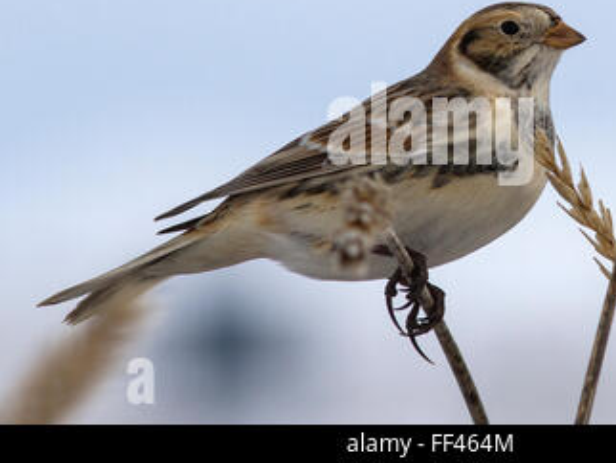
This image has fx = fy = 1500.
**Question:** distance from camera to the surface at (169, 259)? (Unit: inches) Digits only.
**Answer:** 15.7

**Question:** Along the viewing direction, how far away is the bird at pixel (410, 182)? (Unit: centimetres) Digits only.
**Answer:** 36.7

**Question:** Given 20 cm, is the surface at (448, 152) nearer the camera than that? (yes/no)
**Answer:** no

